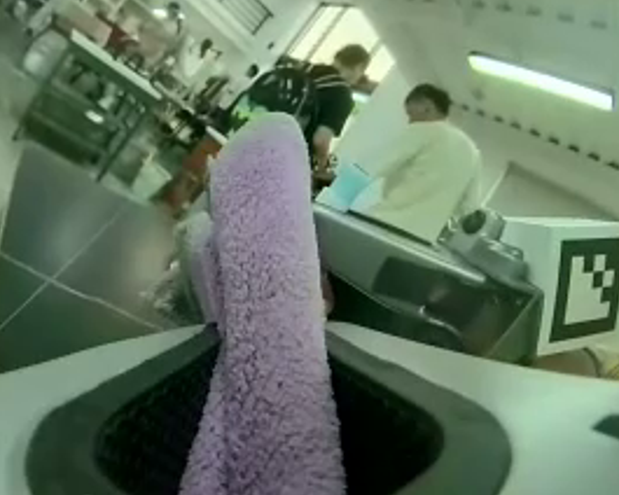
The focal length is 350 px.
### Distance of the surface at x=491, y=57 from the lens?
2.43m

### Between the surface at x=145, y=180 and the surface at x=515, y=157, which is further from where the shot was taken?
The surface at x=515, y=157

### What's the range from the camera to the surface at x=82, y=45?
1.66m

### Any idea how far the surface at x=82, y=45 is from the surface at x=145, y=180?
1.15m

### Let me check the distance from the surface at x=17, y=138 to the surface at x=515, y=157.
4.95m

